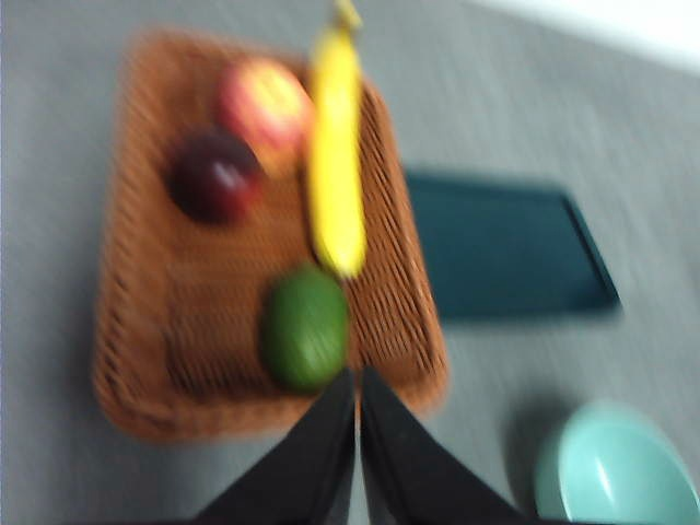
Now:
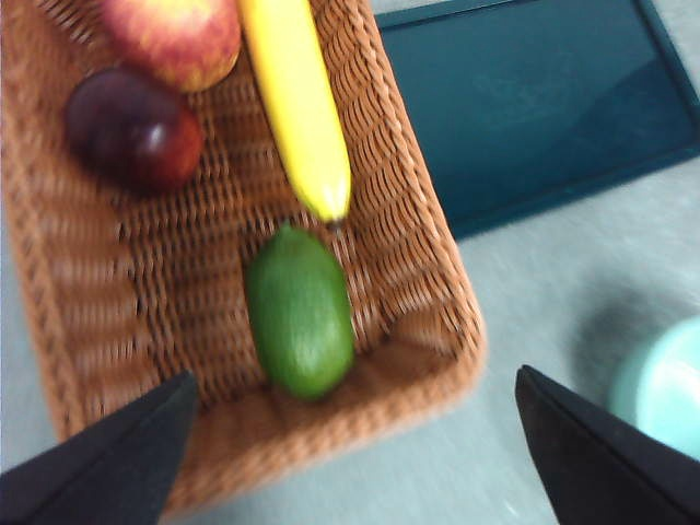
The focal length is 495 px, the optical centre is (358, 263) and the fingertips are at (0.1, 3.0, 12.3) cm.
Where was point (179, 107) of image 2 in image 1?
[254, 165]
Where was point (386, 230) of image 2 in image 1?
[381, 293]
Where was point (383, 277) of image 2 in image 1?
[369, 328]
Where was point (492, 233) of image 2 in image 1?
[457, 340]
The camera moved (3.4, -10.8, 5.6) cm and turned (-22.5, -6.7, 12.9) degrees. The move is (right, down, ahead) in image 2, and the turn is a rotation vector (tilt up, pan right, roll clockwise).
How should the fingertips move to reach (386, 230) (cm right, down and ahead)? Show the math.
In image 1: (381, 293)
Lens distortion: small
Corrected for the turn = (381, 293) rotated by (22.5, 6.7, -12.9) degrees = (426, 79)
Shift in y = 79 - 230 = -151 px
Pixels from centre = 79 - 263 = -184 px
Depth = (focal length * move down - pixels from centre * move ahead) / shift = (495 * (-10.8) - (-184) * 5.6) / (-151) = (-5346 - (-1030.4)) / (-151) = -4315.6 / (-151) = 28.6 cm
Right of the camera = (x - centre x) * depth / focal length = (386 - 358) * 28.6 / 495 = 1.6 cm
Down from the camera = (y - centre y) * depth / focal length = (230 - 263) * 28.6 / 495 = -1.9 cm
From the fingertips = (right, down, depth) - fingertips = (1.6, -1.9, 28.6) - (0.1, 3.0, 12.3) = (1.5, -4.9, 16.3) cm
Between the fingers? no
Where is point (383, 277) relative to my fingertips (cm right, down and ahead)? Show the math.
In image 1: (369, 328)
Lens distortion: small
Corrected for the turn = (369, 328) rotated by (22.5, 6.7, -12.9) degrees = (421, 120)
Shift in y = 120 - 277 = -157 px
Pixels from centre = 120 - 263 = -143 px
Depth = (focal length * move down - pixels from centre * move ahead) / shift = (495 * (-10.8) - (-143) * 5.6) / (-157) = (-5346 - (-800.8)) / (-157) = -4545.2 / (-157) = 29.0 cm
Right of the camera = (x - centre x) * depth / focal length = (383 - 358) * 29.0 / 495 = 1.5 cm
Down from the camera = (y - centre y) * depth / focal length = (277 - 263) * 29.0 / 495 = 0.8 cm
From the fingertips = (right, down, depth) - fingertips = (1.5, 0.8, 29.0) - (0.1, 3.0, 12.3) = (1.4, -2.2, 16.7) cm
Between the fingers? no
